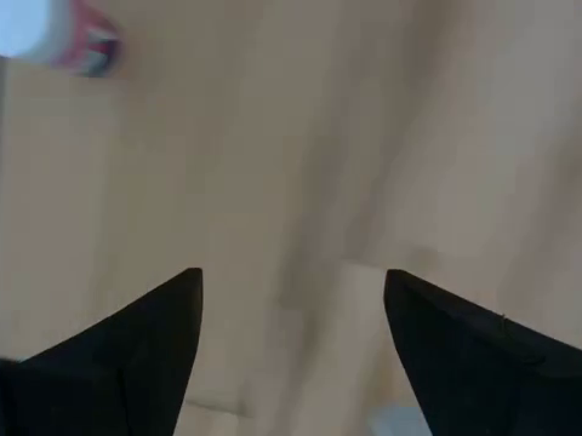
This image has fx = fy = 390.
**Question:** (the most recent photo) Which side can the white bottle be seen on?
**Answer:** left

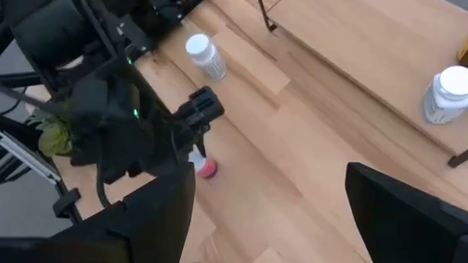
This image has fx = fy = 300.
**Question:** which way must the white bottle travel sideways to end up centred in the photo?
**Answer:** left

